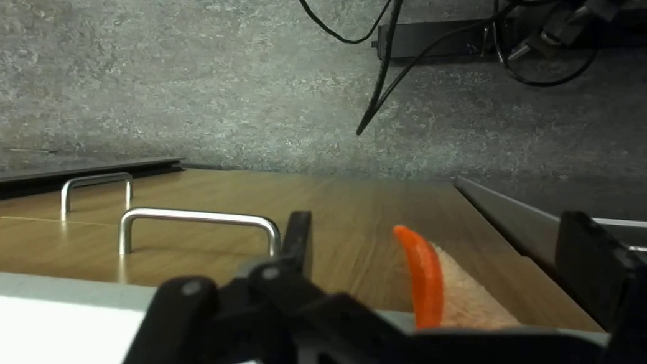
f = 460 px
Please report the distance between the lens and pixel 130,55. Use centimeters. Approx. 118.1 cm
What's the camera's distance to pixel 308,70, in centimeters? Approx. 108.7 cm
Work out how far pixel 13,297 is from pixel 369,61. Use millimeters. Approx. 951 mm
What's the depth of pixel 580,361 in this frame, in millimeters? Approx. 86 mm
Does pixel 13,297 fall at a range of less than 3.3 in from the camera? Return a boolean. False
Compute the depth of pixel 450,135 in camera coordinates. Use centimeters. Approx. 103.2 cm
